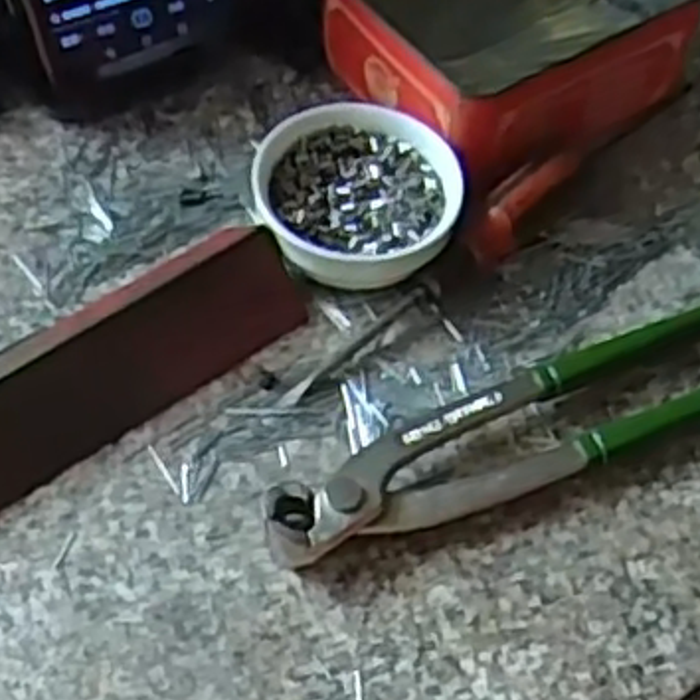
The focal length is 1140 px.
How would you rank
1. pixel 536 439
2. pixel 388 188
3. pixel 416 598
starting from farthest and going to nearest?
pixel 388 188 → pixel 536 439 → pixel 416 598

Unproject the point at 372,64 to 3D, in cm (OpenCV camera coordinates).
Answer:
(0.9, -10.7, 44.5)

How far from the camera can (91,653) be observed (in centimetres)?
32.5

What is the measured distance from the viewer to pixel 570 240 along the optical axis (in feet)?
1.402

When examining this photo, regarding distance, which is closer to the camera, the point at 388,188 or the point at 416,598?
the point at 416,598

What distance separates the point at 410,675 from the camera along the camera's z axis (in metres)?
0.328

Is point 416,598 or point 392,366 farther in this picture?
point 392,366

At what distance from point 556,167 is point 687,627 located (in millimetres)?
169

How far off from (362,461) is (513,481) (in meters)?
0.048

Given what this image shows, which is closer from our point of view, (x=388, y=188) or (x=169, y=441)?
(x=169, y=441)

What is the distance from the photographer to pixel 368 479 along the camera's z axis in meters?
0.346

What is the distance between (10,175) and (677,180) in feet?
0.836

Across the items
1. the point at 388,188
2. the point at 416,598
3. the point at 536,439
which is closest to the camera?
the point at 416,598

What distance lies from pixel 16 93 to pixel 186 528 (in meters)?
0.202

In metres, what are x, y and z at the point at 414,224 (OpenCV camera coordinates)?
(0.022, -0.043, 0.404)

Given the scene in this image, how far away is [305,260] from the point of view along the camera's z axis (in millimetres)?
397

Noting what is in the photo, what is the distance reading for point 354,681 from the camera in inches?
12.80

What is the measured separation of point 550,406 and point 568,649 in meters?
0.088

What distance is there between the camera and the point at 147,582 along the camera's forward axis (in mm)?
340

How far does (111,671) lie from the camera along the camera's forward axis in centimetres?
32.2

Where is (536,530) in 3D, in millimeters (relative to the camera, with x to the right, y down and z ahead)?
(59, 58, 358)

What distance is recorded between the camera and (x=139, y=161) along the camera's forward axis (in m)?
0.443

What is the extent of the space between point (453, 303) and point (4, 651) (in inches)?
7.58
